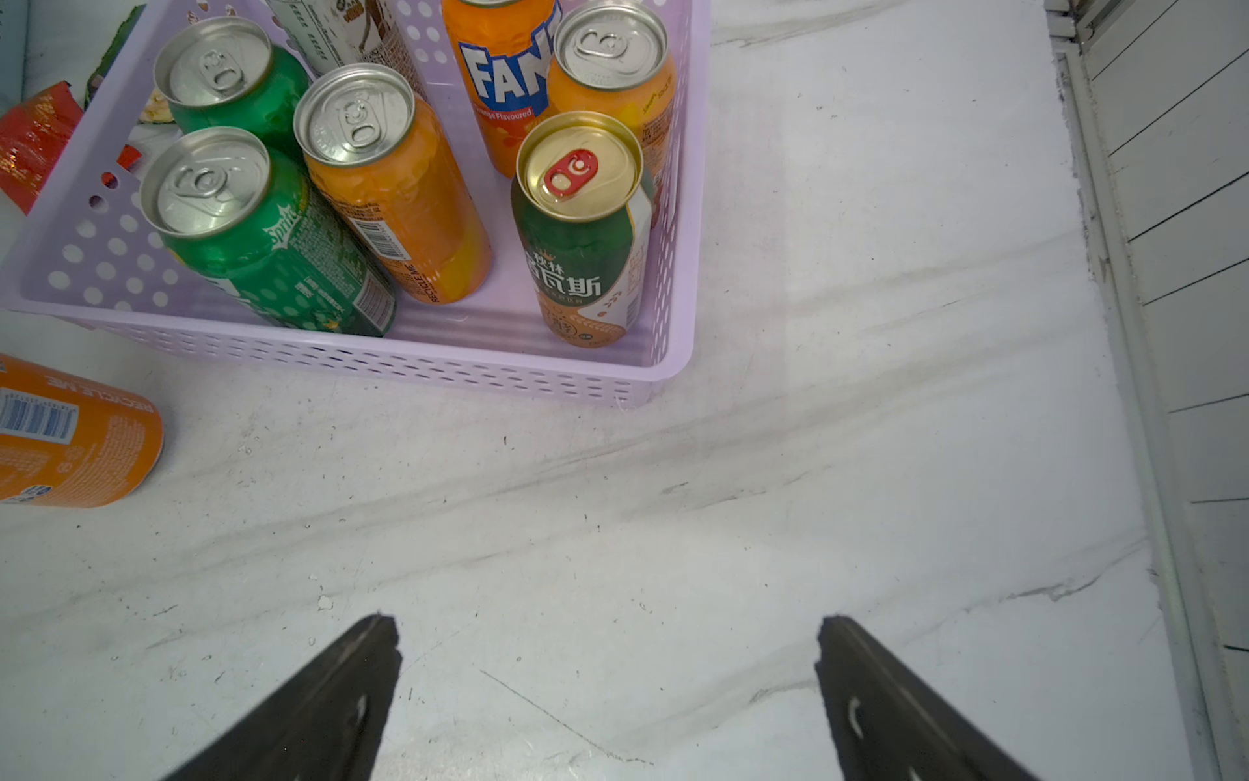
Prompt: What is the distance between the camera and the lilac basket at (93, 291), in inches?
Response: The depth is 9.6 in.

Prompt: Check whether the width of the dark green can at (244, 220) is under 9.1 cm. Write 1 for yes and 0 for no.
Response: 1

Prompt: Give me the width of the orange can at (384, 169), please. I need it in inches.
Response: Approximately 2.3 in.

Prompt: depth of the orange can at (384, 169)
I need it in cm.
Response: 19.4 cm.

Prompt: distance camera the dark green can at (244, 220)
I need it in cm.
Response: Roughly 18.3 cm.

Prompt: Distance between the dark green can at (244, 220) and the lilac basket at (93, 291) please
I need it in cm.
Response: About 14.8 cm, straight-line.

